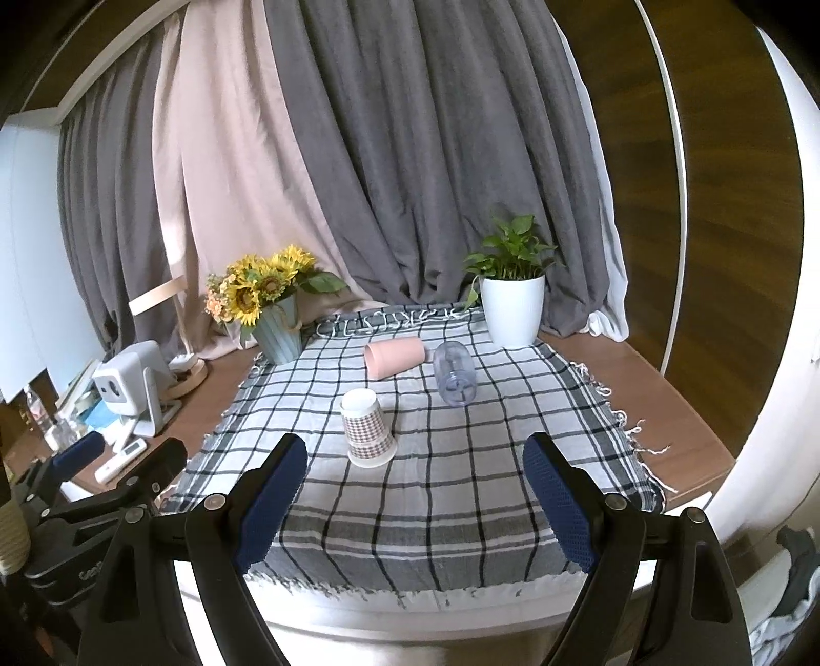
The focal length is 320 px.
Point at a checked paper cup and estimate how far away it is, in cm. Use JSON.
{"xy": [367, 429], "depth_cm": 39.5}
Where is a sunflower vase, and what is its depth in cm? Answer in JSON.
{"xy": [280, 333], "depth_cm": 70.0}
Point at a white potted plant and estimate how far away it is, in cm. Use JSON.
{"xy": [514, 313], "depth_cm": 61.0}
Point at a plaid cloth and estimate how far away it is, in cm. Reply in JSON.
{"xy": [462, 487], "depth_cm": 36.2}
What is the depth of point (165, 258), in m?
0.736
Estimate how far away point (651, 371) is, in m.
0.498
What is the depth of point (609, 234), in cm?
56.3
